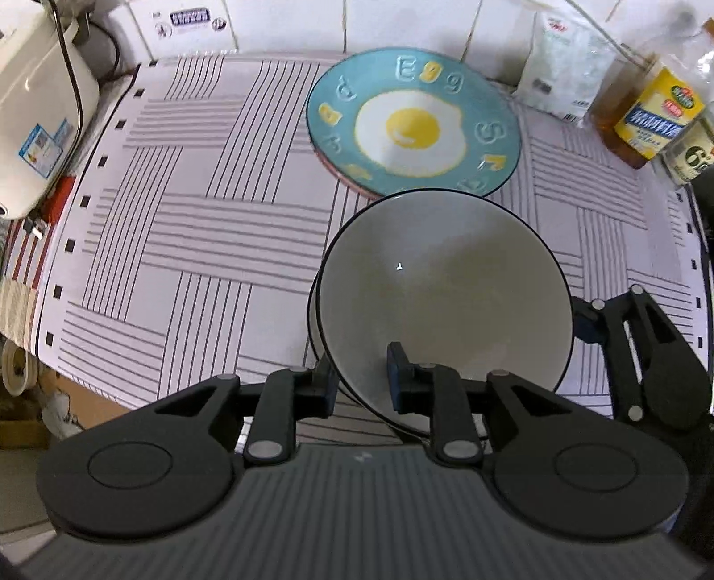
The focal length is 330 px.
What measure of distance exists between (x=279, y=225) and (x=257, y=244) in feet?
0.09

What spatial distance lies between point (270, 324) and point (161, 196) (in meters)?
0.19

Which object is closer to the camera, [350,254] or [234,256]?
[350,254]

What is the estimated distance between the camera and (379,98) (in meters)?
0.31

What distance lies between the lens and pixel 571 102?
29.8 cm

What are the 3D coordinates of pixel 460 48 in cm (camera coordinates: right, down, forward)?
(12.7, -29.6, 32.6)

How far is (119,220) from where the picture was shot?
11.48 inches

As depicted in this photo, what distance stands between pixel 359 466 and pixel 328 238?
0.25 meters

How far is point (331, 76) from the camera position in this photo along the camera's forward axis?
28.5cm

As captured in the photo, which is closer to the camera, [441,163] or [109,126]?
[441,163]

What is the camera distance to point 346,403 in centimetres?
25.9

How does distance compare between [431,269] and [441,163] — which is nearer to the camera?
[431,269]

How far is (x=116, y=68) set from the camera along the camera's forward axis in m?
0.34

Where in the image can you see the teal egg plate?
(415, 130)

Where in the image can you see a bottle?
[692,156]

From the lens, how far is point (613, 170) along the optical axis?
330 mm

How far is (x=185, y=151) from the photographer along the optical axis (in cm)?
31.4

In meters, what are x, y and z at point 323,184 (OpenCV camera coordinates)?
(-0.035, -0.095, 0.306)

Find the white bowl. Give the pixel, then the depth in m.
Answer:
[446,290], 0.173 m

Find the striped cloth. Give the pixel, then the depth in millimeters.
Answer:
(179, 232), 290 millimeters

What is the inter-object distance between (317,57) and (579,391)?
48.8 cm
